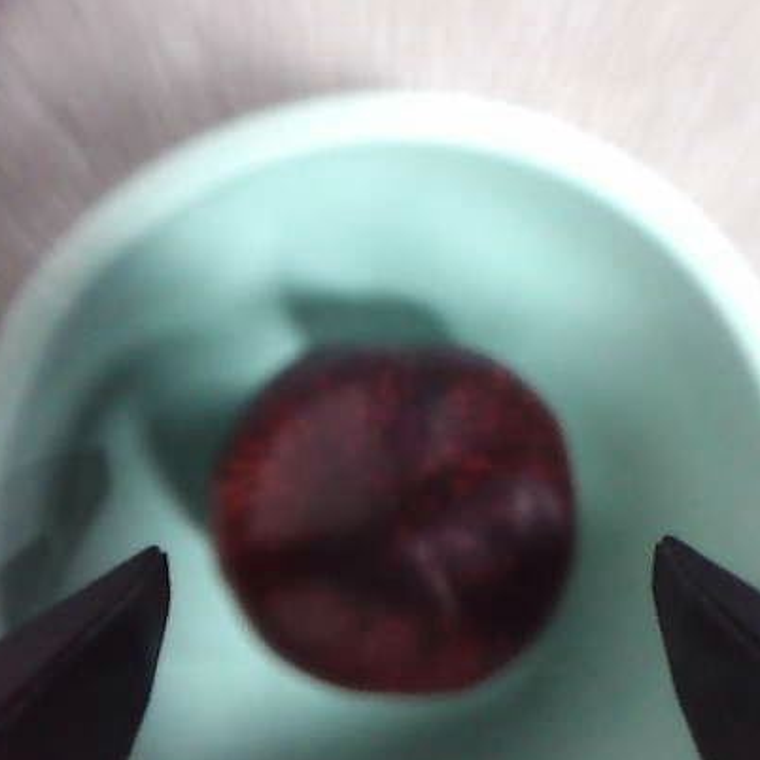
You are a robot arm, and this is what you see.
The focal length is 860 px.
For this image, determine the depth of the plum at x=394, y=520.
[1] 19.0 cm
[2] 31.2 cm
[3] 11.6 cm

[3]

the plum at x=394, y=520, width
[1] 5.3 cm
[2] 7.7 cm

[1]

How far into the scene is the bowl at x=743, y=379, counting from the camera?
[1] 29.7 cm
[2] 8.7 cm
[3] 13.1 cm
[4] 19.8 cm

[3]

